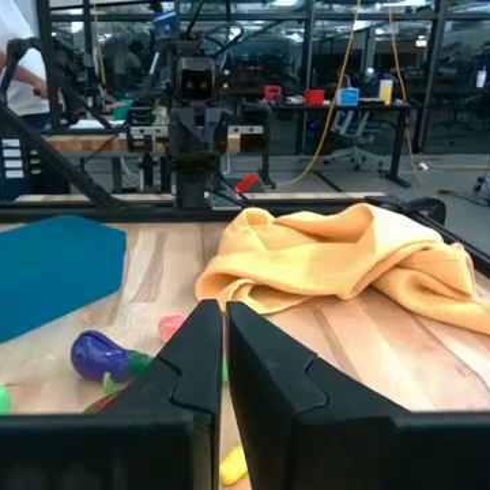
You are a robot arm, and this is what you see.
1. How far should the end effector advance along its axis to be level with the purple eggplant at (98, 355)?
Approximately 8.2 inches.
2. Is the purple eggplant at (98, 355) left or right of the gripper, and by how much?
Roughly 3.4 inches to the left.
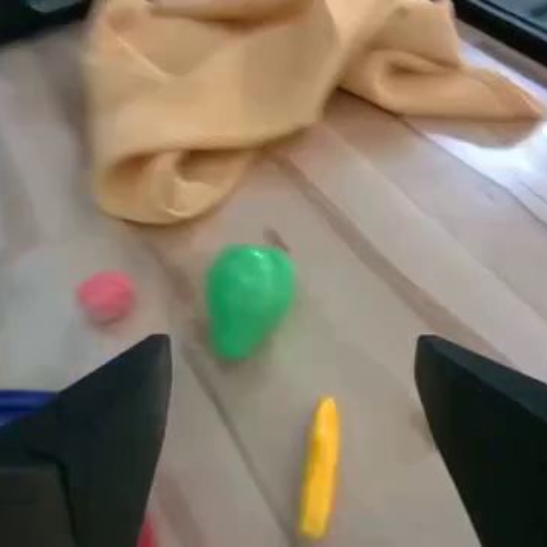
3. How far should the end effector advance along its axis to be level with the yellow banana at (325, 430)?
Approximately 3.8 inches.
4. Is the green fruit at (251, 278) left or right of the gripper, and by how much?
Roughly 0.6 inches to the left.
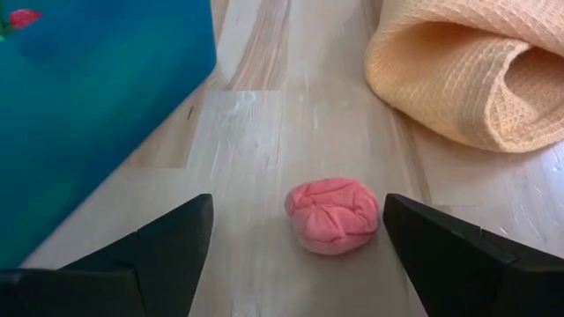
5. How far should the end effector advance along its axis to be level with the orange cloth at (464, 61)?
Approximately 1.2 inches.
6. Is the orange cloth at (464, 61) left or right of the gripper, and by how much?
Roughly 2.6 inches to the right.
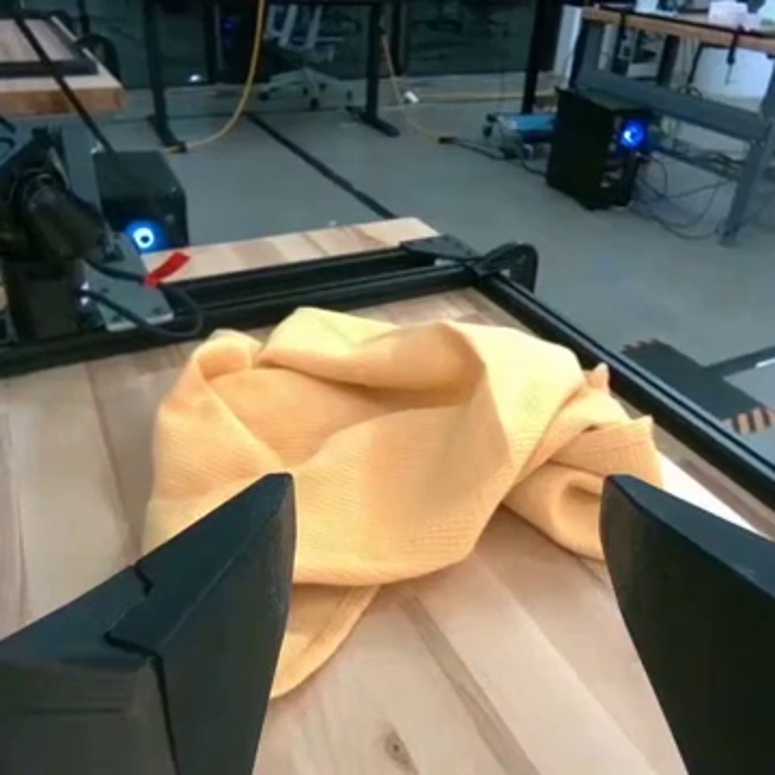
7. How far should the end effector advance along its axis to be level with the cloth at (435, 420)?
Approximately 11.5 inches.
